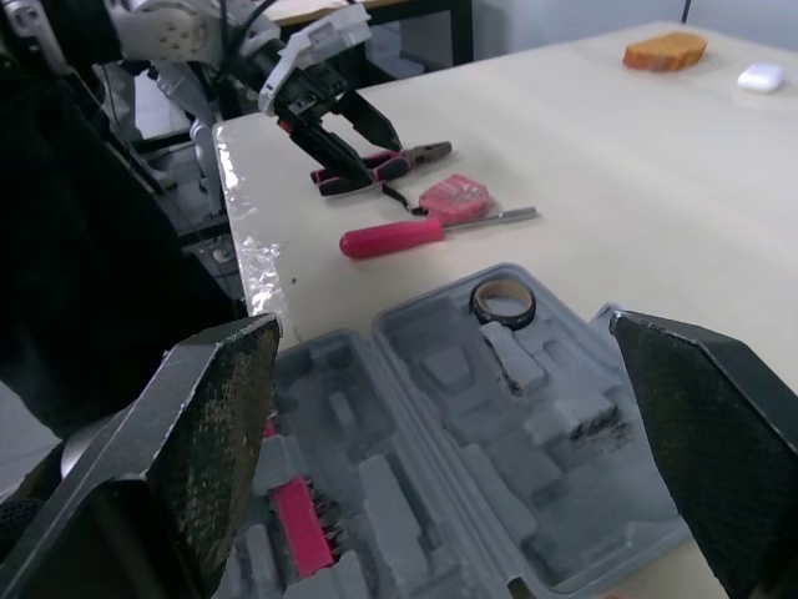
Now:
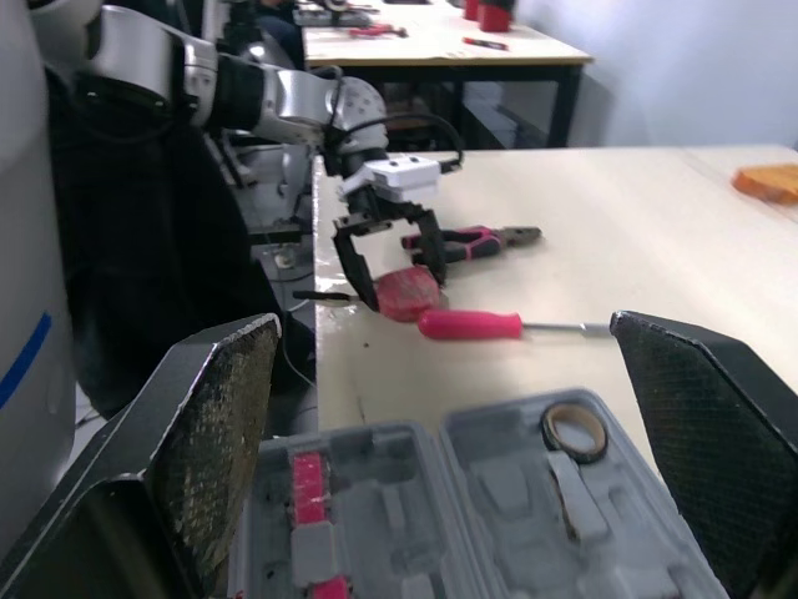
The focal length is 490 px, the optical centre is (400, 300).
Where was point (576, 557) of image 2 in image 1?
[521, 406]
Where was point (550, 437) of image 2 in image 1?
[481, 312]
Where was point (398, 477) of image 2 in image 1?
[343, 384]
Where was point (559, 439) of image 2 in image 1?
[490, 312]
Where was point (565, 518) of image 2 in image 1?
[505, 376]
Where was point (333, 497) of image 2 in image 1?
[281, 415]
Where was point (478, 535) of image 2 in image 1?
[425, 410]
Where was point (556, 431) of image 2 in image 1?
[486, 305]
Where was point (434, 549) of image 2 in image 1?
[386, 433]
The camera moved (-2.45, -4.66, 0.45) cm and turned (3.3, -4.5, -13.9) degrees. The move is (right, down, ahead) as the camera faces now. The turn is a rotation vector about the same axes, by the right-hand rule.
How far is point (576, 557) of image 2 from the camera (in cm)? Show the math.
Same point in image 1: (521, 406)
Lens distortion: small
Without the rotation = (521, 406) rotated by (-3.3, 4.5, 13.9) degrees = (531, 470)
Parallax in y = 470 − 557 = -87 px
Pixels from centre = 470 − 300 = 170 px
Depth = (focal length × move down − pixels from centre × move ahead) ÷ parallax = (490 × (-4.66) − 170 × 0.45) ÷ (-87) = (-2283.4 − 76.5) ÷ (-87) = -2359.9 ÷ (-87) = 27.1 cm
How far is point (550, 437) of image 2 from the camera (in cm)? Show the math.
Same point in image 1: (481, 312)
Lens distortion: small
Without the rotation = (481, 312) rotated by (-3.3, 4.5, 13.9) degrees = (512, 365)
Parallax in y = 365 − 437 = -72 px
Pixels from centre = 365 − 300 = 65 px
Depth = (focal length × move down − pixels from centre × move ahead) ÷ parallax = (490 × (-4.66) − 65 × 0.45) ÷ (-72) = (-2283.4 − 29.25) ÷ (-72) = -2312.65 ÷ (-72) = 32.1 cm
